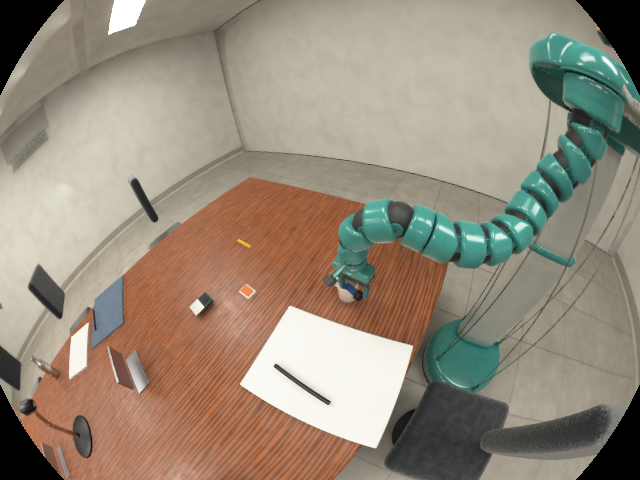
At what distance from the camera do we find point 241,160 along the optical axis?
458.7 centimetres

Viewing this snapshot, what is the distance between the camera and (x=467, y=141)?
7.132ft

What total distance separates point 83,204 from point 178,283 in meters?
4.118

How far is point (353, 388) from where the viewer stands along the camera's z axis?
0.526 m

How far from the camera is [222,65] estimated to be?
11.660 feet

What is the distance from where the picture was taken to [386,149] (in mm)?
3057

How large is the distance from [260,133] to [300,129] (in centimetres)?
129.2

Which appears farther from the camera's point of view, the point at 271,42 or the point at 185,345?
the point at 271,42

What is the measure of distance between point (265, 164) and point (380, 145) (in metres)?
2.308

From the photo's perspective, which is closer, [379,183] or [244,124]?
[379,183]

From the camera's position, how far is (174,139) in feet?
11.448

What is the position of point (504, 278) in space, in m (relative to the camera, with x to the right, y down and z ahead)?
(0.782, 0.163, 0.645)

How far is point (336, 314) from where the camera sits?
0.744 meters

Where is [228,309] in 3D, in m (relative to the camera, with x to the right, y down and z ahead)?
(-0.388, 0.295, 0.807)

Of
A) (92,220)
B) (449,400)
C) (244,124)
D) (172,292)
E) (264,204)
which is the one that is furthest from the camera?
(244,124)

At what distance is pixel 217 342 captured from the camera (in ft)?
2.276

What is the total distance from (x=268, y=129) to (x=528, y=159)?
4.907 m

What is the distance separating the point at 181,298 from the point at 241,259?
0.380 m

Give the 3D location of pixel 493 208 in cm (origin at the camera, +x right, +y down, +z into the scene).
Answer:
(235.3, -42.7, 217.1)

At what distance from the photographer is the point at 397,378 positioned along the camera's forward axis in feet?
1.723

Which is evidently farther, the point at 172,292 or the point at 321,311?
the point at 172,292

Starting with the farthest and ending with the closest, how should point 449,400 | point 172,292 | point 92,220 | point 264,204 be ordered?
1. point 92,220
2. point 264,204
3. point 172,292
4. point 449,400

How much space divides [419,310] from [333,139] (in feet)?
11.487
